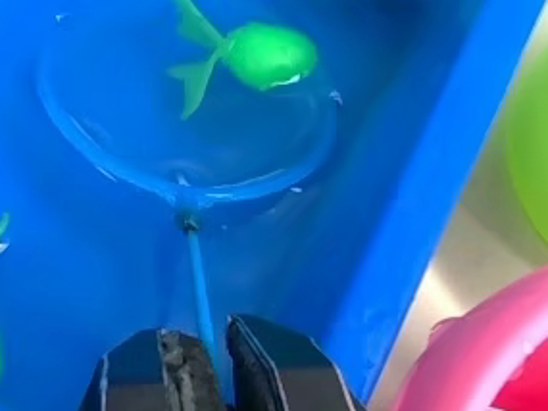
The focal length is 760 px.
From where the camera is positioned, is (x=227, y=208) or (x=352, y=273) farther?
(x=227, y=208)

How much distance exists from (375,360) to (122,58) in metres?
0.109

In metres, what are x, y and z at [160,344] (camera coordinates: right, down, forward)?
(-0.012, 0.015, 0.081)

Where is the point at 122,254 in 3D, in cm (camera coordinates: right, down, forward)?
(-3.5, 1.1, 17.3)

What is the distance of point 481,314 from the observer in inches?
4.46

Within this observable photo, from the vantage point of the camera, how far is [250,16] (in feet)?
0.676

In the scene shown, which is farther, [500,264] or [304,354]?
[500,264]

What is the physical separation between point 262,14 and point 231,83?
0.090 feet

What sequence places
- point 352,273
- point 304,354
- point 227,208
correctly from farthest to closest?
1. point 227,208
2. point 352,273
3. point 304,354

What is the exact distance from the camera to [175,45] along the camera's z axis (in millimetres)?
194

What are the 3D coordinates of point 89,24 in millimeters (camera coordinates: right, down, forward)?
(-48, -47, 196)

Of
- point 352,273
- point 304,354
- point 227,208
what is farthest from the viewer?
point 227,208

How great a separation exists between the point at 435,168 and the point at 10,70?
115mm

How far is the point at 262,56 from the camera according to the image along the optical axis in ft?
0.617

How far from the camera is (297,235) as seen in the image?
0.591ft

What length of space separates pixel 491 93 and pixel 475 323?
0.049m

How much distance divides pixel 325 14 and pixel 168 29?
1.80 inches

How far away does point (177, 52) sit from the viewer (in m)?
0.193

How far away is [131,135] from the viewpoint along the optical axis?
181mm

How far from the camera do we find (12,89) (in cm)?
18.8

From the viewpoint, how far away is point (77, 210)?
6.91 inches

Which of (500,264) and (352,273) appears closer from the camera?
(352,273)

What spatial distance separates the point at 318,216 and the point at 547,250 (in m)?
0.074
